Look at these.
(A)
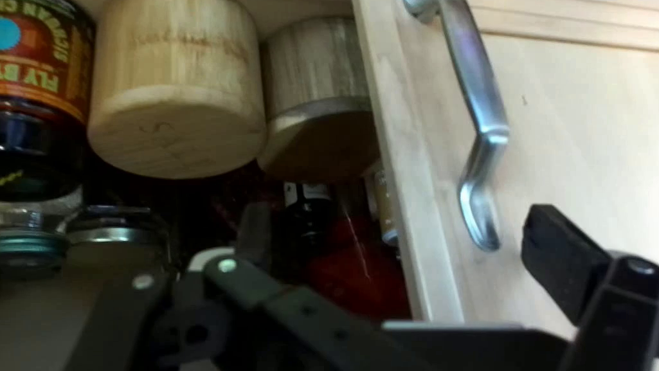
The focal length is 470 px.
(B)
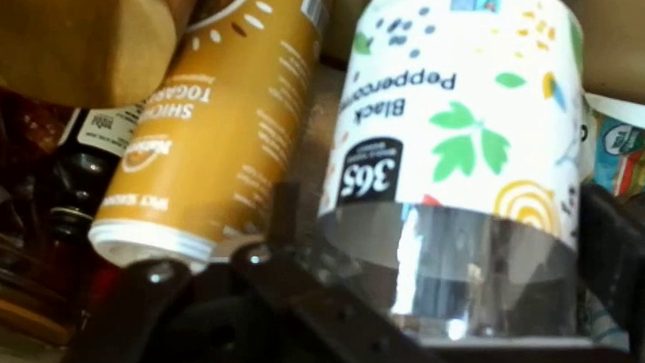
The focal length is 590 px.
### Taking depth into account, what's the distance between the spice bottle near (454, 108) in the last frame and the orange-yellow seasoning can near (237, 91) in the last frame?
The direct distance between the spice bottle near (454, 108) in the last frame and the orange-yellow seasoning can near (237, 91) in the last frame works out to 0.068 m.

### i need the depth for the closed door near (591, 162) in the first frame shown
Measured from the camera, the closed door near (591, 162) in the first frame shown is 0.215 m away.

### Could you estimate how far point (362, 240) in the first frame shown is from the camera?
Along the camera's viewing axis, point (362, 240) in the first frame shown is 0.375 m out.

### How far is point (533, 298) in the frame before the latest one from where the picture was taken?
The camera depth at point (533, 298) in the frame before the latest one is 0.167 m.

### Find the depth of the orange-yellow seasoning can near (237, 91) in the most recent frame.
The orange-yellow seasoning can near (237, 91) in the most recent frame sits 0.170 m from the camera.

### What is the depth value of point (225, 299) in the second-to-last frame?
Point (225, 299) in the second-to-last frame is at a depth of 0.106 m.

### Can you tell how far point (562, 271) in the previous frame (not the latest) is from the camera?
The distance from the camera to point (562, 271) in the previous frame (not the latest) is 0.139 m.

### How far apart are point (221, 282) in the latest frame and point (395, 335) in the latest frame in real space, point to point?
A string stretched from point (221, 282) in the latest frame to point (395, 335) in the latest frame would measure 0.043 m.

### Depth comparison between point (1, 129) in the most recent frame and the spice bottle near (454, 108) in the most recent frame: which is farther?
Of point (1, 129) in the most recent frame and the spice bottle near (454, 108) in the most recent frame, the more remote from the camera is point (1, 129) in the most recent frame.

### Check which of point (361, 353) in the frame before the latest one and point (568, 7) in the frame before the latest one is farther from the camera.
Comparing how far point (361, 353) in the frame before the latest one and point (568, 7) in the frame before the latest one are from the camera, the farther is point (568, 7) in the frame before the latest one.

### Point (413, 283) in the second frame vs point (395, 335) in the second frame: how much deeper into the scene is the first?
The front-to-back separation from point (395, 335) in the second frame back to point (413, 283) in the second frame is 0.027 m.

